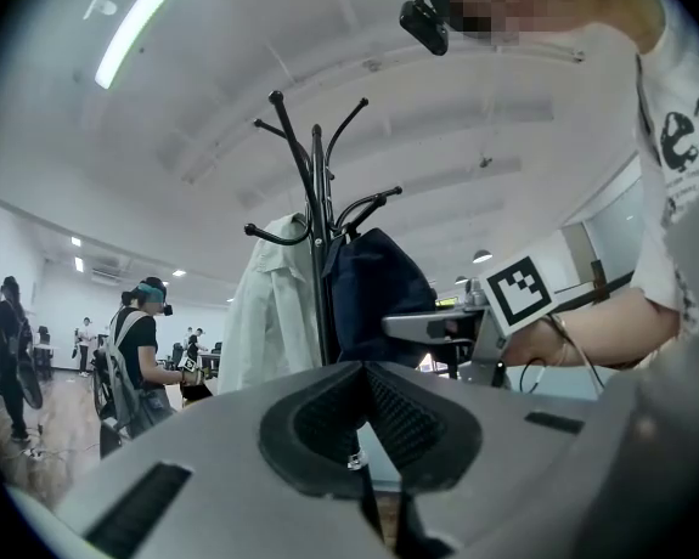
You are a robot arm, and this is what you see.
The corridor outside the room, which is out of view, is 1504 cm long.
(1) camera to the spot at <319, 263> distance pls
Solution: The photo places the spot at <319, 263> at a depth of 0.3 meters.
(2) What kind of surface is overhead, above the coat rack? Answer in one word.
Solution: Ceiling
(3) Kindly provide the distance between the spot at <319, 263> and the spot at pixel <333, 111>.
Solution: The segment joining the spot at <319, 263> and the spot at pixel <333, 111> has a length of 2.4 meters.
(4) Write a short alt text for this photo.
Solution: A gripper's view of a black coat rack holding a pale garment and a dark blue item in a bright, open room with people in the background.
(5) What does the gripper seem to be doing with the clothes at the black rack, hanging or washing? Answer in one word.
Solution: Hanging
(6) Tell me the distance between the camera and the spot at pixel <334, 297>.
Solution: The distance from the camera to the spot at pixel <334, 297> is 0.2 meters.
(7) Calculate the distance from the spot at pixel <423, 327> to the spot at pixel <334, 297>.
Solution: The straight-line distance between the spot at pixel <423, 327> and the spot at pixel <334, 297> is 0.1 meters.
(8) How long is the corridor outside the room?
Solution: 1504 cm
